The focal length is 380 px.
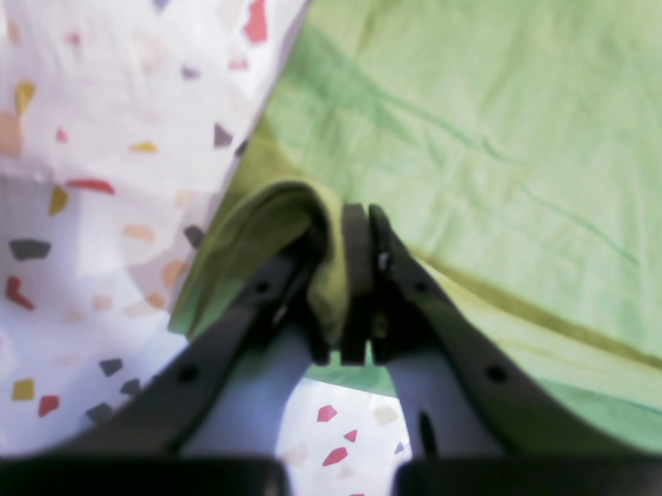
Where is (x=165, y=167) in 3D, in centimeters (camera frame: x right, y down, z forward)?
(-5.7, -2.8, 13.1)

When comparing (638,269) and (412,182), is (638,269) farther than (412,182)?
Yes

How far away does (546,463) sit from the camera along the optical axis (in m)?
0.039

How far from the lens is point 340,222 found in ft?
0.370

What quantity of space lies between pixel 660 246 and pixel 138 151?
0.251m

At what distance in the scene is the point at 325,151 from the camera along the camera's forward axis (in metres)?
0.145

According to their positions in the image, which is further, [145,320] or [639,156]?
[639,156]

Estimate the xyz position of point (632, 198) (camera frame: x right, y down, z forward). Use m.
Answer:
(0.150, -0.025, 0.179)

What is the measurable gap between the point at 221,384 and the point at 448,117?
13.5 cm

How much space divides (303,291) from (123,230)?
0.076m

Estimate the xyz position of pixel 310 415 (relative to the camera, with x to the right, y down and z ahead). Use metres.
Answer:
(-0.009, 0.073, 0.163)

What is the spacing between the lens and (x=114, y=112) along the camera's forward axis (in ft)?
0.409

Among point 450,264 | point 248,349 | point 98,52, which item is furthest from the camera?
point 450,264

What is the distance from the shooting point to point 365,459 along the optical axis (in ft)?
0.574

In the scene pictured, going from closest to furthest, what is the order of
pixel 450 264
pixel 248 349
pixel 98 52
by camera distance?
pixel 248 349 → pixel 98 52 → pixel 450 264

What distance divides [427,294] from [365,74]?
95mm

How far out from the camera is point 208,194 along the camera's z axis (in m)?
0.136

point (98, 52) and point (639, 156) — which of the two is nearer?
point (98, 52)

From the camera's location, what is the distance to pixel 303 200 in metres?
0.133

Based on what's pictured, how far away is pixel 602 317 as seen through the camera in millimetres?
185

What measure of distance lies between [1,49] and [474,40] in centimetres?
16.2

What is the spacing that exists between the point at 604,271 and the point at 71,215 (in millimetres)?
229

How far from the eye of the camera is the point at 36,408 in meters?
0.134
